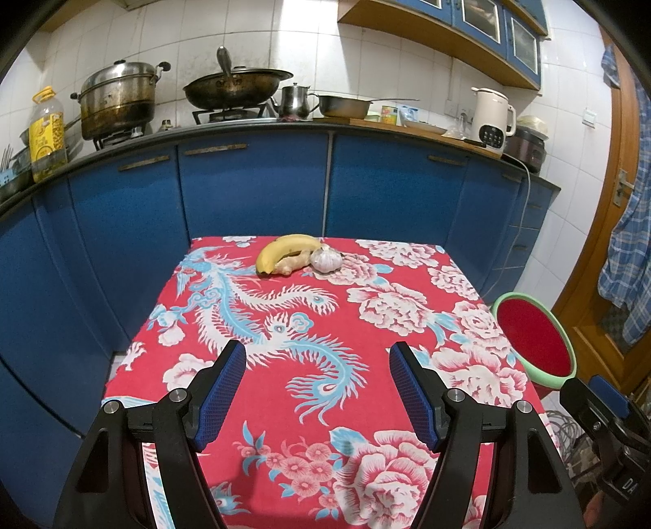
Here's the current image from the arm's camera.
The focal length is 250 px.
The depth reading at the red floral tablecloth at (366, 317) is 35.3 cm.
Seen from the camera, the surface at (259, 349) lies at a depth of 29.5 cm.
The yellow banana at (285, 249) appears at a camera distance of 45.2 cm.
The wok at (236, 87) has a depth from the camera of 52.2 cm.
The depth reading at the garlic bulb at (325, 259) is 42.2 cm.
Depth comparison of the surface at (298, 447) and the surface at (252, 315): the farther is the surface at (252, 315).
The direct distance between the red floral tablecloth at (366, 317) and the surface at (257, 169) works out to 44.2 cm.
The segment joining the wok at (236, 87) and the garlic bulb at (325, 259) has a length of 56.4 cm.
